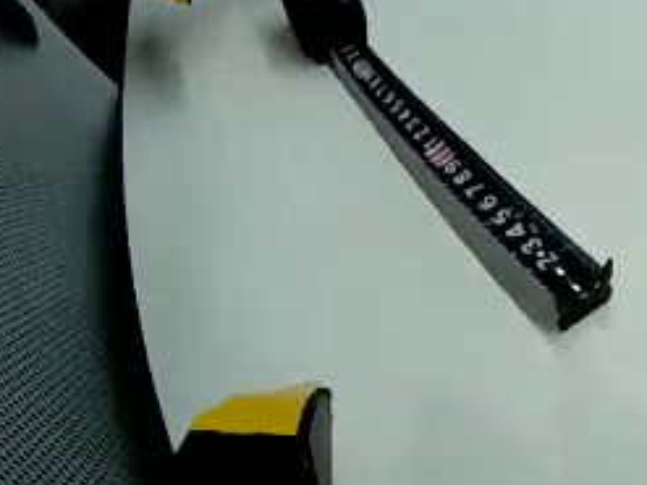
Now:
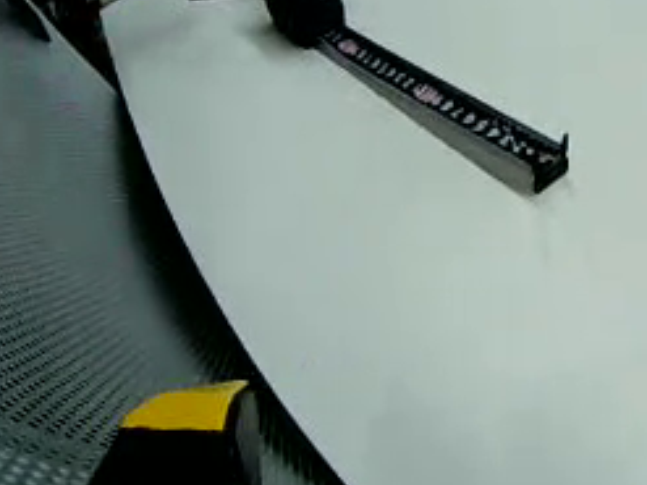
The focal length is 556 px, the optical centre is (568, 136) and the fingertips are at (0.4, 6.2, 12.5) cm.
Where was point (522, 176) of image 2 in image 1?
[546, 307]
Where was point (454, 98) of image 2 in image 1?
[473, 167]
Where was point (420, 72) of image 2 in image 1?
[436, 120]
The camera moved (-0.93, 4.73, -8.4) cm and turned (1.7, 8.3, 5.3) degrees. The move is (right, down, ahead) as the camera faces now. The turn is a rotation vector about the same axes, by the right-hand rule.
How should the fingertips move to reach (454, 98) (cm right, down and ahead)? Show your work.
Match in image 1: (473, 167)
Lens distortion: small
Corrected for the turn = (473, 167) rotated by (-1.7, -8.3, -5.3) degrees = (391, 198)
Parallax in y = 198 - 98 = 100 px
Pixels from centre = 198 - 136 = 62 px
Depth = (focal length * move down - pixels from centre * move ahead) / parallax = (556 * 4.73 - 62 * (-8.4)) / 100 = (2629.88 - (-520.8)) / 100 = 3150.68 / 100 = 31.5 cm
Right of the camera = (x - centre x) * depth / focal length = (454 - 568) * 31.5 / 556 = -6.5 cm
Down from the camera = (y - centre y) * depth / focal length = (98 - 136) * 31.5 / 556 = -2.2 cm
From the fingertips = (right, down, depth) - fingertips = (-6.5, -2.2, 31.5) - (0.4, 6.2, 12.5) = (-6.9, -8.4, 19.0) cm
Is that point where the fingertips would close? no
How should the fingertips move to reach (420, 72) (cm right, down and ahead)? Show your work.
Match in image 1: (436, 120)
Lens distortion: small
Corrected for the turn = (436, 120) rotated by (-1.7, -8.3, -5.3) degrees = (347, 153)
Parallax in y = 153 - 72 = 81 px
Pixels from centre = 153 - 136 = 17 px
Depth = (focal length * move down - pixels from centre * move ahead) / parallax = (556 * 4.73 - 17 * (-8.4)) / 81 = (2629.88 - (-142.8)) / 81 = 2772.68 / 81 = 34.2 cm
Right of the camera ≈ -9.4 cm
Down from the camera ≈ -4.1 cm
From the fingertips = (right, down, depth) - fingertips = (-9.4, -4.1, 34.2) - (0.4, 6.2, 12.5) = (-9.8, -10.3, 21.7) cm
Is that point where the fingertips would close? no
